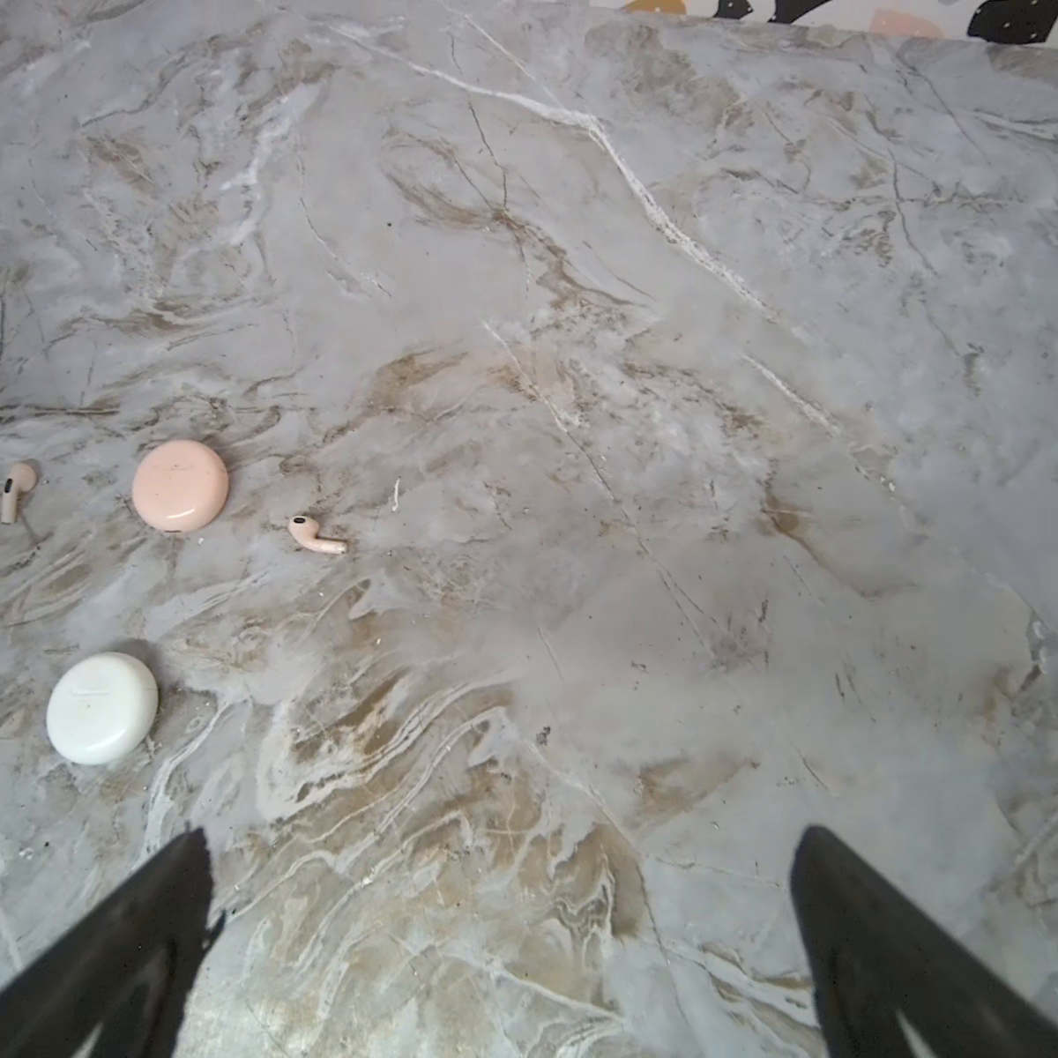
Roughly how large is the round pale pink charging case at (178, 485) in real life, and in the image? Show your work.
Real span ≈ 5.1 cm
Endpoints: (133, 485), (228, 485)
Span in pixels = 228 - 133 = 95 px
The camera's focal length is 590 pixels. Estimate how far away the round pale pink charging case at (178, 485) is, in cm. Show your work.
Distance = focal length × real span / span in pixels = 590 × 5.1 / 95 = 31.7 cm
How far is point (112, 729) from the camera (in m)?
0.28
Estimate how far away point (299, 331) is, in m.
0.37
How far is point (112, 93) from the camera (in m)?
0.44
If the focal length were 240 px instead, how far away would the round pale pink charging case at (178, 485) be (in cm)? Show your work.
Distance = focal length × real span / span in pixels = 240 × 5.1 / 95 = 12.9 cm
